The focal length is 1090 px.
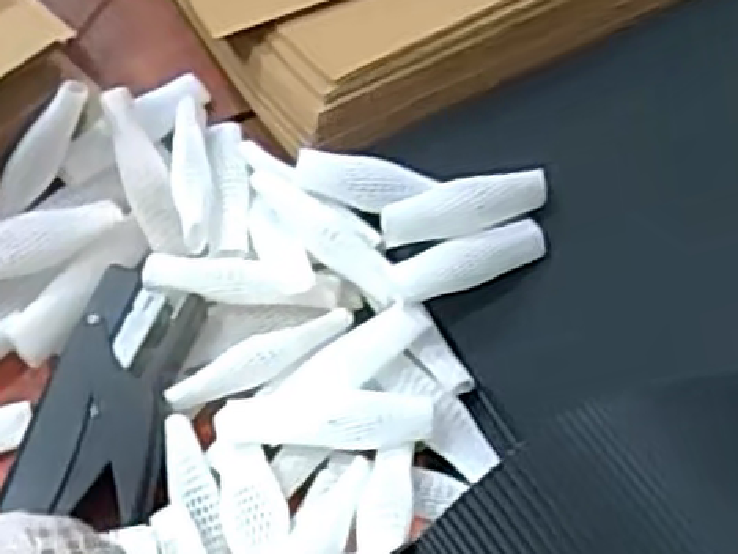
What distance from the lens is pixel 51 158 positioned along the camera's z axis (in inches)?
20.95

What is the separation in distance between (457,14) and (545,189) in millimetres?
102

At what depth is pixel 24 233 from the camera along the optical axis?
516 millimetres

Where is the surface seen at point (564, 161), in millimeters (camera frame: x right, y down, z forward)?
(110, -64, 606)

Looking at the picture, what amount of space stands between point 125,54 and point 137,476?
0.835 ft

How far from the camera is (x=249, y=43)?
56.8cm

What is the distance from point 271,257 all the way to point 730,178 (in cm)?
30.0

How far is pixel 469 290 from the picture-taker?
0.51m

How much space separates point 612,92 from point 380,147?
14.2 cm

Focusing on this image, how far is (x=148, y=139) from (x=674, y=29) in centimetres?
29.1

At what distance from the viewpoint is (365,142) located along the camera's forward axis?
54.2 cm

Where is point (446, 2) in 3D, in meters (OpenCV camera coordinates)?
(0.040, -0.141, 0.565)

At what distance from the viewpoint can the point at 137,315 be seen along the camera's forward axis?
19.87 inches

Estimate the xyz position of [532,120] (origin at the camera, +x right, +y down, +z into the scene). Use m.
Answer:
(0.089, -0.084, 0.585)

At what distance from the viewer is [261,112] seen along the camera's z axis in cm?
57.8

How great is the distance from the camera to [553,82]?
578 mm

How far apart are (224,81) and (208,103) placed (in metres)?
0.01

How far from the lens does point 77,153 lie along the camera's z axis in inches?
22.63
